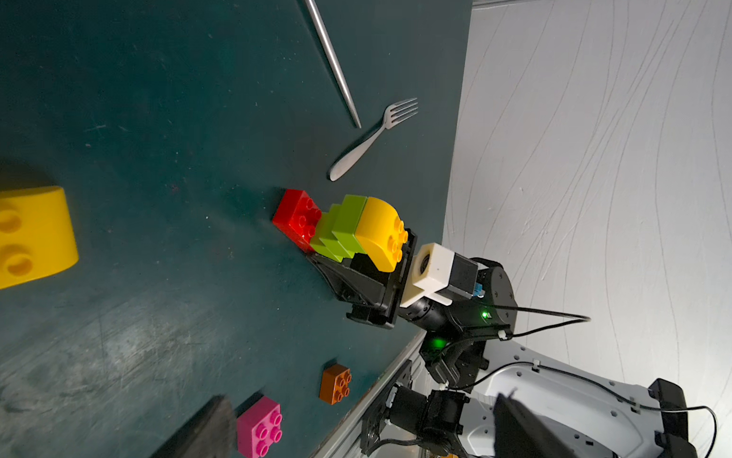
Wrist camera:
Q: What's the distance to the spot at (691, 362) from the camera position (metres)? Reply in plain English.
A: The spot at (691, 362) lies at roughly 0.611 metres from the camera.
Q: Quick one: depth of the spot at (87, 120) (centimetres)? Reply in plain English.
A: Measured from the camera, the spot at (87, 120) is 15.1 centimetres away.
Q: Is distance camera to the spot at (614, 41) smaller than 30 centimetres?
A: No.
